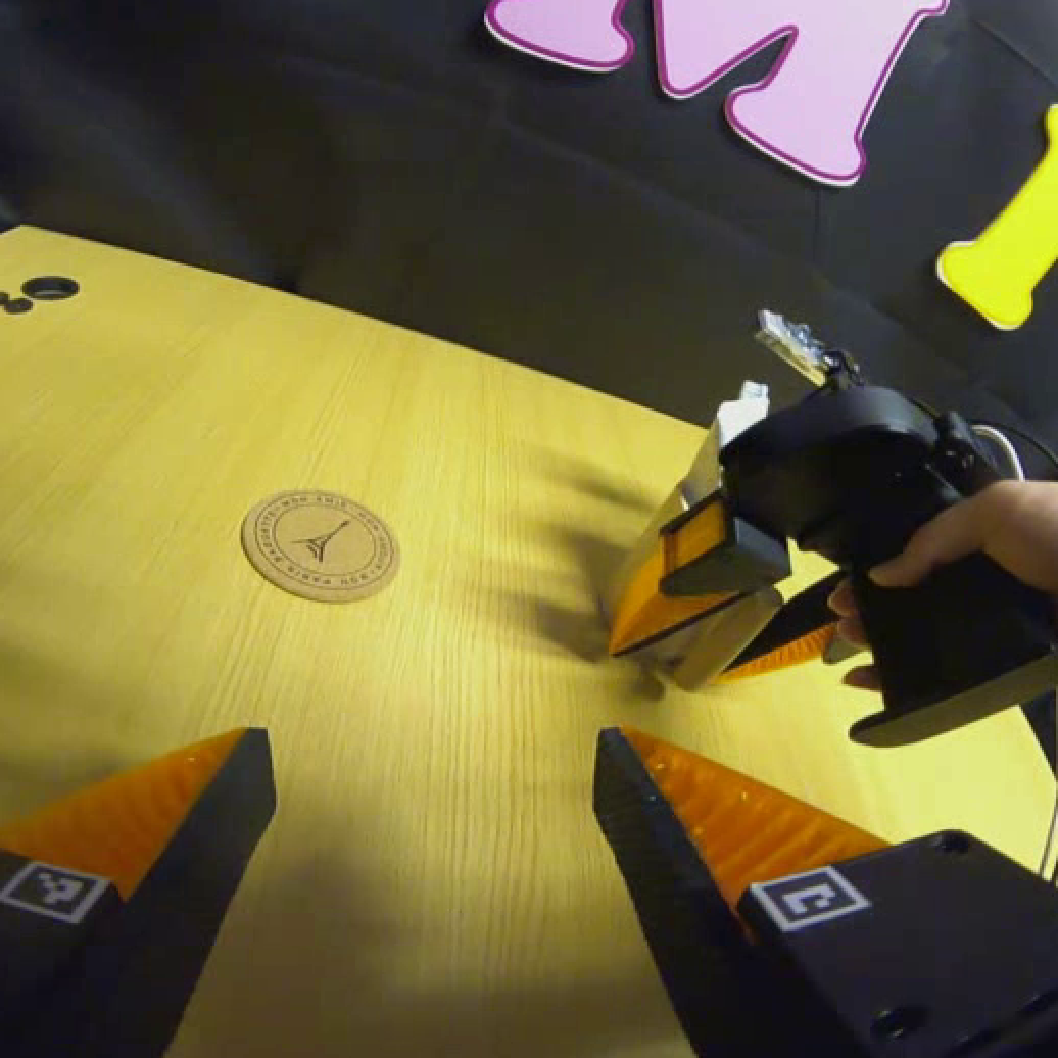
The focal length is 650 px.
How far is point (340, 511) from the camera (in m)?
0.396
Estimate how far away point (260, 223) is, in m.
0.534
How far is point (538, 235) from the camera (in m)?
0.521
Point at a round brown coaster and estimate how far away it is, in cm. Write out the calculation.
Position in the image: (323, 548)
Opposite edges: (245, 520), (392, 569)
Size in pixels = √((392 − 245)² + (569 − 520)²) = 155 px
Real size ≈ 9.1 cm
Depth = focal length × real size / size in pixels = 650 × 9.1 / 155 = 38.2 cm
